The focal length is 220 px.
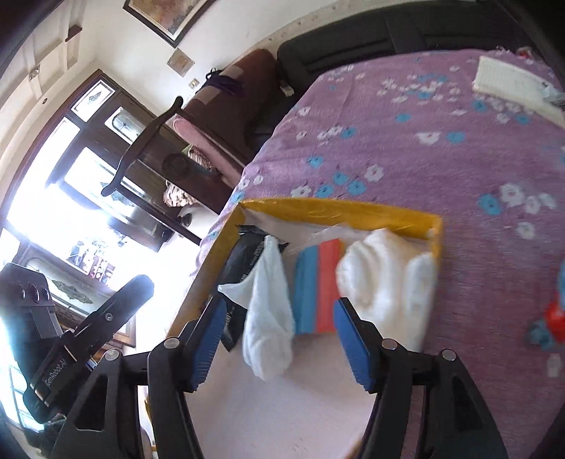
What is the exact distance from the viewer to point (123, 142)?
2.136 metres

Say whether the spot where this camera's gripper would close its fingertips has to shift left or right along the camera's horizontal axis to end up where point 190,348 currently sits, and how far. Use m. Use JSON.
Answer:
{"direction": "left", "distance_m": 0.036}

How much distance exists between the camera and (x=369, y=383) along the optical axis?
0.062 m

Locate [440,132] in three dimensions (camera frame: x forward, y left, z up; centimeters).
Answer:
(17.3, -18.7, 12.9)

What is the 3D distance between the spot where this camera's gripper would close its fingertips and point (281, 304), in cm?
4.3

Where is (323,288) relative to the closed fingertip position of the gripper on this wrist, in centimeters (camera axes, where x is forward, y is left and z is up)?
(3.9, -3.4, 0.1)

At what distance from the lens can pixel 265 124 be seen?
3.837ft

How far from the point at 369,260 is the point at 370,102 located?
11.80 inches

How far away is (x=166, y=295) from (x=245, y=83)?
6.773 feet

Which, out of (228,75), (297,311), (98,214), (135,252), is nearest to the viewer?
(297,311)

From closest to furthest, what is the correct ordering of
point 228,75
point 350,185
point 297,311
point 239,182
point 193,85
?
point 297,311 → point 350,185 → point 239,182 → point 228,75 → point 193,85

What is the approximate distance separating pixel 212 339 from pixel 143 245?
3.120 m

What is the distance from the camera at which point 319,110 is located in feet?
1.173

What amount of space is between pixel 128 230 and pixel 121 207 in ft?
1.077

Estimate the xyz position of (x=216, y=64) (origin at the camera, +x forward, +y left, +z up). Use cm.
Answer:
(148.9, 60.0, 172.5)

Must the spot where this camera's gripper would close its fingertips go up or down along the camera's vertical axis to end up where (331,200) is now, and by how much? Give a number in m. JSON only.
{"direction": "up", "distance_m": 0.073}

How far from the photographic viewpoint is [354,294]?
0.477 feet

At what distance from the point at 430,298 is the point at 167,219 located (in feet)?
2.509

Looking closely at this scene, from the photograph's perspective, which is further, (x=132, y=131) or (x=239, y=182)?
(x=132, y=131)

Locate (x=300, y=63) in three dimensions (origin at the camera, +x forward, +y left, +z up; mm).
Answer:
(1075, -143, 1212)

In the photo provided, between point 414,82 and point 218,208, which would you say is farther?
point 218,208

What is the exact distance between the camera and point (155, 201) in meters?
2.649

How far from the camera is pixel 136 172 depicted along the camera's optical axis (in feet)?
7.758

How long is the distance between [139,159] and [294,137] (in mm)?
585

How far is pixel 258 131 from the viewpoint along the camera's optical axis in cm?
117.0

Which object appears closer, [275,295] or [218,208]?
[275,295]

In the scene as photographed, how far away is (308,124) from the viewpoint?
0.353m
